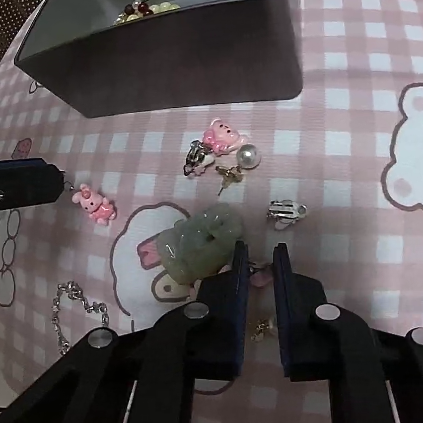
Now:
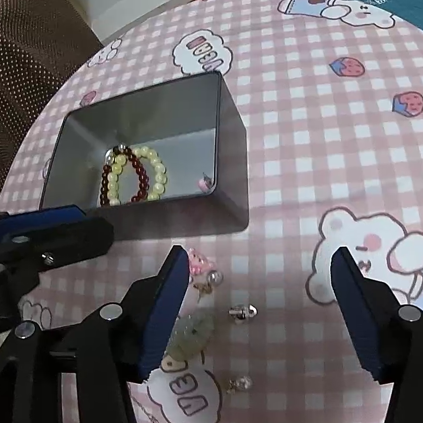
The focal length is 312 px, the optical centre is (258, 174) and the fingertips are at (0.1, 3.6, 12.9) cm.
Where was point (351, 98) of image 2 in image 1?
out of view
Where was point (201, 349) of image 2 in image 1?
[219, 267]
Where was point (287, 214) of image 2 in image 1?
[355, 83]
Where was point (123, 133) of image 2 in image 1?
out of view
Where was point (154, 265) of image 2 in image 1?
[161, 141]
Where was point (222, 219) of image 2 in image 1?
[265, 77]
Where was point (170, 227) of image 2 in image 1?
[188, 88]
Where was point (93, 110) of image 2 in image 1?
out of view
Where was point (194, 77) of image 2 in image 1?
out of view
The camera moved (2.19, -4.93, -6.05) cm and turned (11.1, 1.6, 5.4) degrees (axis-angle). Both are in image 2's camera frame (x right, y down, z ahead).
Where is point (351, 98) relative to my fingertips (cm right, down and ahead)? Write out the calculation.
Same point in image 1: out of view, so can't triangulate
Depth by eye ≈ 24.9 cm
Right of the camera ≈ 7.8 cm
Down from the camera ≈ -6.4 cm
Offset = (right, down, depth) - fingertips = (7.8, -6.4, 24.9) - (0.1, 3.6, 12.9) = (7.7, -10.0, 12.0) cm
Between the fingers? no
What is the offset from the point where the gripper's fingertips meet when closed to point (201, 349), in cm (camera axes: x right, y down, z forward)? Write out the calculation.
Same point in image 1: (219, 267)
Lens distortion: too large to triangulate
Depth by eye ≈ 18.4 cm
Right of the camera ≈ -3.8 cm
Down from the camera ≈ 11.8 cm
Offset = (right, down, depth) - fingertips = (-3.8, 11.8, 18.4) - (0.1, 3.6, 12.9) = (-3.9, 8.2, 5.5) cm
Between the fingers? no
